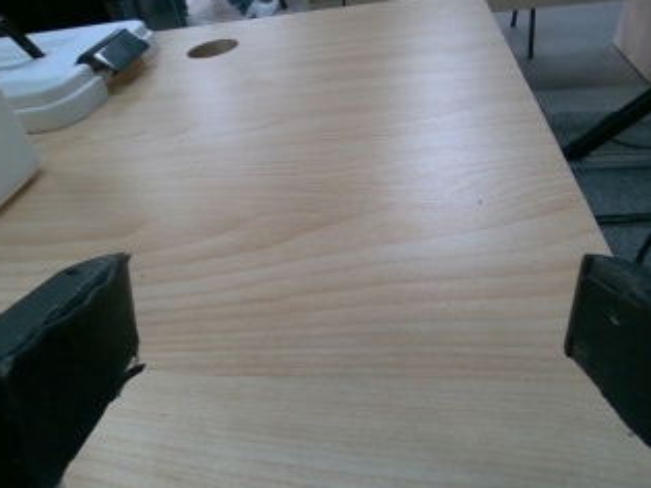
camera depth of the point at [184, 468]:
12.5 cm
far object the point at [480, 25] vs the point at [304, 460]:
the point at [480, 25]
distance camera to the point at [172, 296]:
17.8 cm
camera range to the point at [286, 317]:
16.1 cm
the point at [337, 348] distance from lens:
14.8 cm
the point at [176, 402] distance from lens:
14.1 cm
